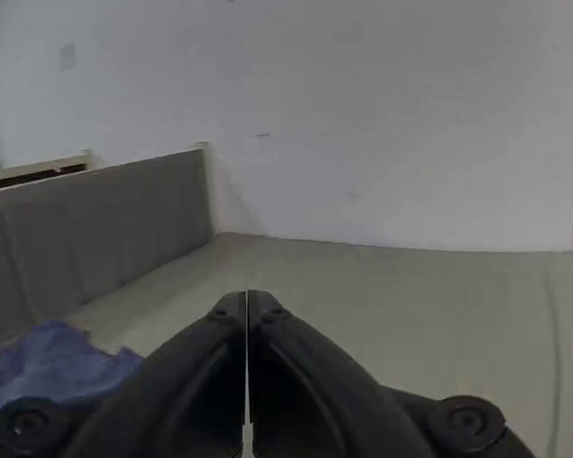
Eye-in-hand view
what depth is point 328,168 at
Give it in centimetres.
Around 105.8 cm.
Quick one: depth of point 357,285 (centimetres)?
About 83.8 cm from the camera.
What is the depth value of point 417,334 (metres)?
Maybe 0.615 m.
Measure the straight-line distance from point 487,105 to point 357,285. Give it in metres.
Looks like 0.659 m.
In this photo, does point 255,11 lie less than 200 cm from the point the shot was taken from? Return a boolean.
true
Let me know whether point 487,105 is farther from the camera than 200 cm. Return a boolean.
false
